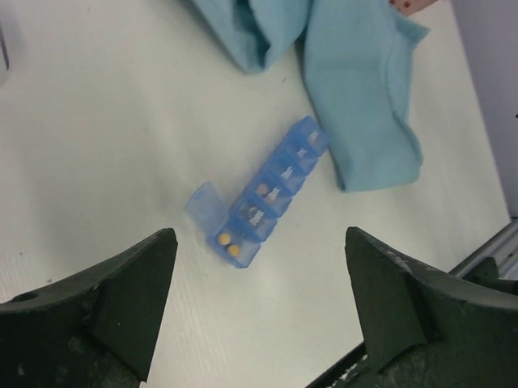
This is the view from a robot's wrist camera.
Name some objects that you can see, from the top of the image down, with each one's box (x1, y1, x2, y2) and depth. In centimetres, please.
- light blue cloth: [192, 0, 428, 192], 34.9 cm
- blue plastic pill organizer: [185, 116, 329, 268], 26.3 cm

